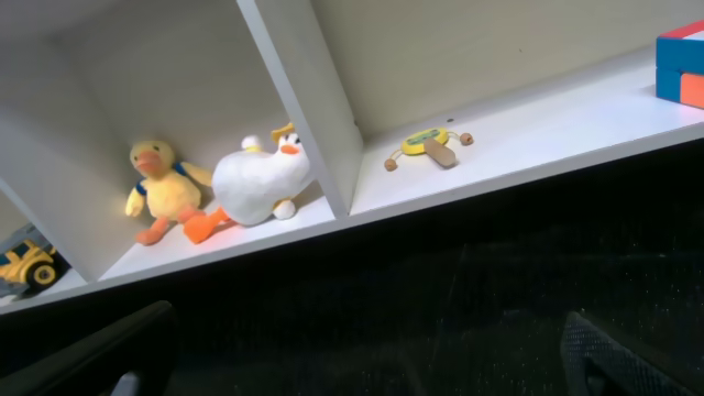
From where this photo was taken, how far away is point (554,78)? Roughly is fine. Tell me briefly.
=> Around 0.43 metres.
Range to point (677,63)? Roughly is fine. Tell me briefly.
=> Around 0.27 metres.
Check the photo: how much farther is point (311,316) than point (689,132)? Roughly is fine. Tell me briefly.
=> Point (311,316) is farther by 0.11 metres.
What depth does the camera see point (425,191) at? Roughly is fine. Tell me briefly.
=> I'd say 0.31 metres.
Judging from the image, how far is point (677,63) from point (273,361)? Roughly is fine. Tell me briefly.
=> About 0.41 metres apart.
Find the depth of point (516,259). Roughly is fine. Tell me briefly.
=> I'd estimate 0.32 metres.
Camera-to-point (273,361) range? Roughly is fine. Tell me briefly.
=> Depth: 0.33 metres.
